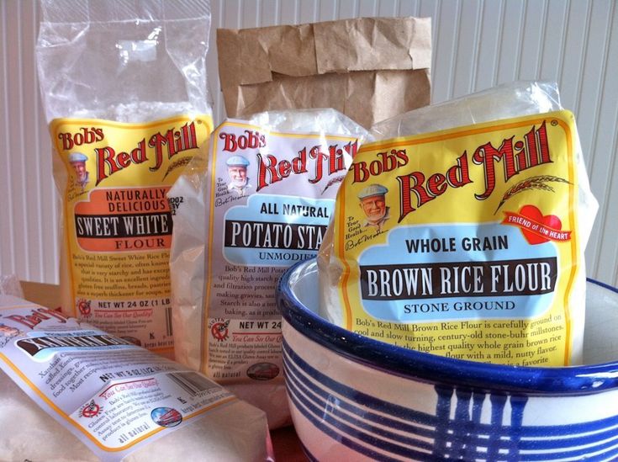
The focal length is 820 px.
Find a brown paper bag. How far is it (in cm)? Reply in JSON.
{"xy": [328, 66], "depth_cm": 68.1}
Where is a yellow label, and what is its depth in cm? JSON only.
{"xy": [465, 240], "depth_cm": 46.8}
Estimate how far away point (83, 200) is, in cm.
63.2
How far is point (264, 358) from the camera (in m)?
0.578
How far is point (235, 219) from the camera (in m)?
0.564
